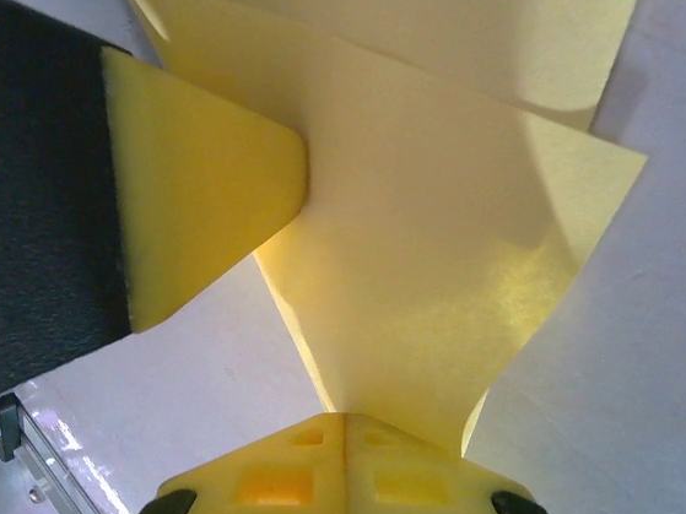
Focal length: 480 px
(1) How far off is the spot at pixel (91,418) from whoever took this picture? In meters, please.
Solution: roughly 0.207 meters
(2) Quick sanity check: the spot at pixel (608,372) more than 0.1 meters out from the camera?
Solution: no
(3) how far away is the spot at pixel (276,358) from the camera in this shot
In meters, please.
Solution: roughly 0.112 meters
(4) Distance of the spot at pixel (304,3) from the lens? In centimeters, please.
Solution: roughly 7.9 centimeters
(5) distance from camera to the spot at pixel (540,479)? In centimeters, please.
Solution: roughly 7.9 centimeters
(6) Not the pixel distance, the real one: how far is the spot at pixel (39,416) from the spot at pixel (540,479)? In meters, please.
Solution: roughly 0.273 meters
